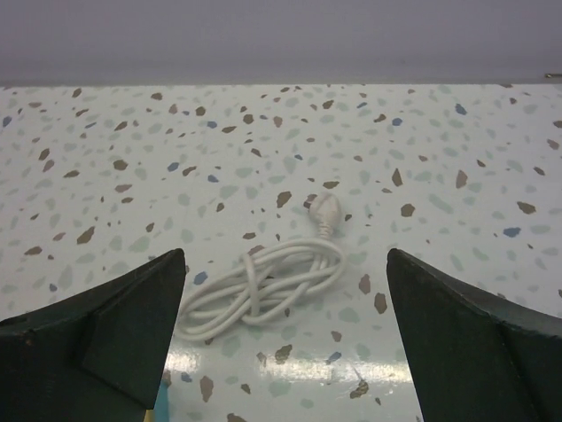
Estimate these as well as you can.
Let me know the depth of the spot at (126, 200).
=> 41.9 centimetres.
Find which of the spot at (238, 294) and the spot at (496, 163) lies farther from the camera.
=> The spot at (496, 163).
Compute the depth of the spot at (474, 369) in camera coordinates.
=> 7.8 centimetres.
